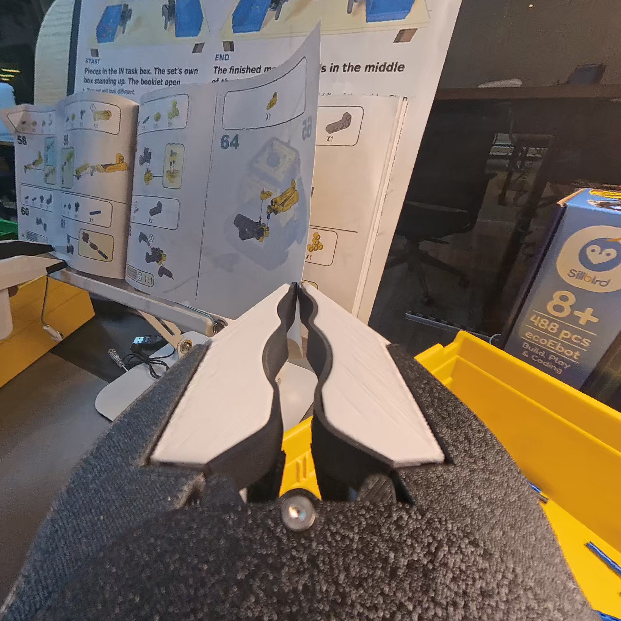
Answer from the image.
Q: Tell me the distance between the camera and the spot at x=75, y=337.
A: roughly 0.438m
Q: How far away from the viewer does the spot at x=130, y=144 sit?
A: roughly 0.216m
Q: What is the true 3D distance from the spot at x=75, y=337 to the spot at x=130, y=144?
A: roughly 0.349m
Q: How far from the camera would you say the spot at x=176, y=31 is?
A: roughly 0.201m
